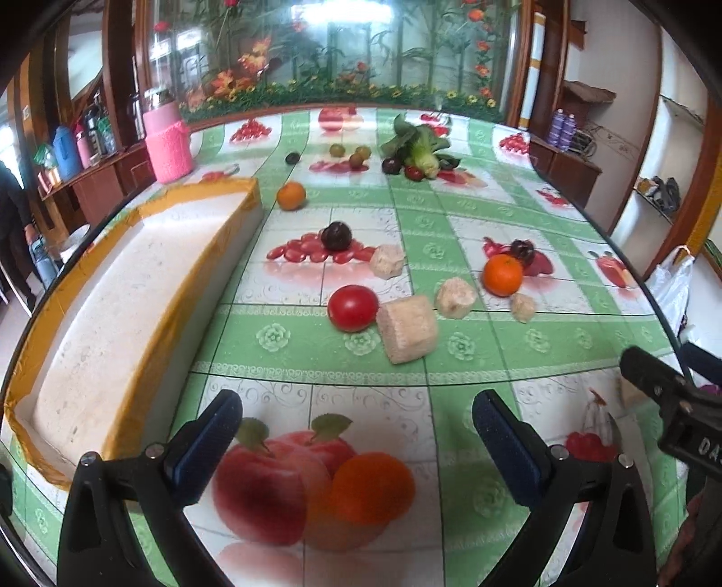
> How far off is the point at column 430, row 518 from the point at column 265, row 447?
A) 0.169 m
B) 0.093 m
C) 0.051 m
B) 0.093 m
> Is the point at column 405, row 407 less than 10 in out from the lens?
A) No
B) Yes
B) Yes
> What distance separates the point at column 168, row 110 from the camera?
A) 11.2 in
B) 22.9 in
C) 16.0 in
A) 11.2 in
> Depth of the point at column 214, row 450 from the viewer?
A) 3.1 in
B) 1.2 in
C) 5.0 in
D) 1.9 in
A) 3.1 in
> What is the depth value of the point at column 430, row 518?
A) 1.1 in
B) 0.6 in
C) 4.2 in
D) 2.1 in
C) 4.2 in
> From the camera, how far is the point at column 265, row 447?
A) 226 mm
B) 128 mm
B) 128 mm
